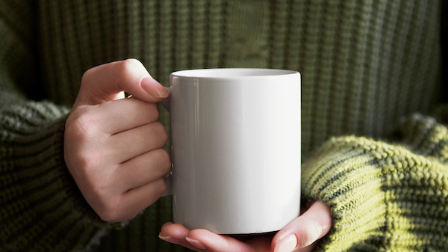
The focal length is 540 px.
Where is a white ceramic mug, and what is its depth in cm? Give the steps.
Position in the image: (234, 149)
Edges: (234, 69), (236, 232)
Size in the image = √((236 − 234)² + (232 − 69)²) = 163 px
True size ≈ 9.9 cm
Depth = focal length × true size / size in the image = 540 × 9.9 / 163 = 32.8 cm
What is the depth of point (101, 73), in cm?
35.9
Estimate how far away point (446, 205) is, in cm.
38.2
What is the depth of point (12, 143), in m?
0.425
